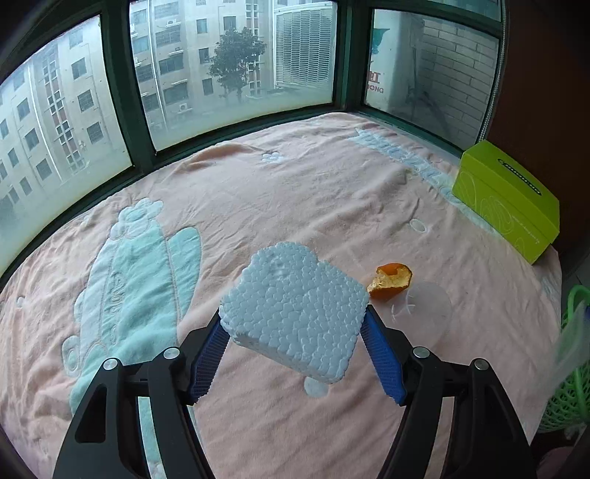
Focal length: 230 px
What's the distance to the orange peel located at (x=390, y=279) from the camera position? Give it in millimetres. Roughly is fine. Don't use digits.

one hundred seventy-nine millimetres

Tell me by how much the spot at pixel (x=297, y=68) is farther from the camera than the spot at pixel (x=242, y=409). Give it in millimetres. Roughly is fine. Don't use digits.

three hundred thirty-two millimetres

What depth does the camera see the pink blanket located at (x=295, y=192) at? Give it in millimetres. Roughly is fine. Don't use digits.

three hundred twelve millimetres

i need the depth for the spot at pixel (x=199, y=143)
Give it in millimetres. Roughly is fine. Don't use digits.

four hundred thirty millimetres

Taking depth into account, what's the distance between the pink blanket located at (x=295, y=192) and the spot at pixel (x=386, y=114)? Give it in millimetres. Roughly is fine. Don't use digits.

five hundred twenty-six millimetres

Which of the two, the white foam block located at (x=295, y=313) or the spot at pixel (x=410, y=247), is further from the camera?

the spot at pixel (x=410, y=247)

